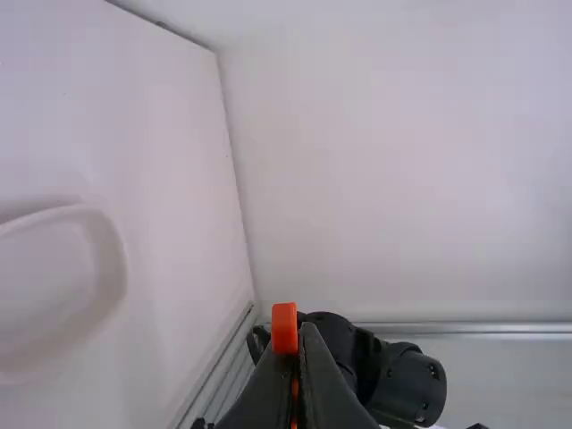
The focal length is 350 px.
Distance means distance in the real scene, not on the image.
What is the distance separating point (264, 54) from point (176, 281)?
602 millimetres

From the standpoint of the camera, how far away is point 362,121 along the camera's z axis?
0.873 metres

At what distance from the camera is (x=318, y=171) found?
923 mm

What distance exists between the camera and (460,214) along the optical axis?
2.890 ft

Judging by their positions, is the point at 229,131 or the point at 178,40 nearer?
the point at 178,40

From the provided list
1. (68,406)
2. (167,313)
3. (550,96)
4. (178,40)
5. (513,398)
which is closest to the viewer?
(68,406)

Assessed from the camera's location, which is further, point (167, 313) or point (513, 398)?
point (513, 398)

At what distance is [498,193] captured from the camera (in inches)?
33.49

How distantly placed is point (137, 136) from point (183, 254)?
0.759 feet

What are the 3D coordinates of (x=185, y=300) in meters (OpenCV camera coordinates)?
(-0.205, 0.157, 0.659)

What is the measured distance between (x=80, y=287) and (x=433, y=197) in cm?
78.0

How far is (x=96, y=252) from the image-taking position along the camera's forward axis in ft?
1.443

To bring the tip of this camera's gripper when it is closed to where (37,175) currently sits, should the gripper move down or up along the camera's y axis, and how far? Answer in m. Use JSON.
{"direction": "up", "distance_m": 0.081}

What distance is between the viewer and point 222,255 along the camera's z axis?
845mm

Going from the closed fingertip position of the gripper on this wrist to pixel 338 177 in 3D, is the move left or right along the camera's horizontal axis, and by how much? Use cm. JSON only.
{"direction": "right", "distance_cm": 11.6}

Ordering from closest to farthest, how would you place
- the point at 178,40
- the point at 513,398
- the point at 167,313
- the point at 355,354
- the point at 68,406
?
the point at 355,354 < the point at 68,406 < the point at 167,313 < the point at 178,40 < the point at 513,398

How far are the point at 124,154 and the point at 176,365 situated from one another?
0.371 m

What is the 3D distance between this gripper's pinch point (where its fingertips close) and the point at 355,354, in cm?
22.0

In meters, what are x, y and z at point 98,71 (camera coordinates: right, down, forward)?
(-0.271, -0.203, 0.481)

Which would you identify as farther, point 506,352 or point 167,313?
point 506,352

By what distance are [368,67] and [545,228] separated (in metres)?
0.584

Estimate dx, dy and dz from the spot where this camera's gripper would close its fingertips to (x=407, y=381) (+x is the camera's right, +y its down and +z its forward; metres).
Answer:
(0.089, 0.095, 0.179)

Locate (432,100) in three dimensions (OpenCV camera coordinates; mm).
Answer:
(331, -281, 829)

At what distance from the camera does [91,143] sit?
1.508 feet

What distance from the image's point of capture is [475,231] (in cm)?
88.4

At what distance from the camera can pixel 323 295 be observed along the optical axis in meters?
1.006

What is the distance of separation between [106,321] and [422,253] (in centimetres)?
76.3
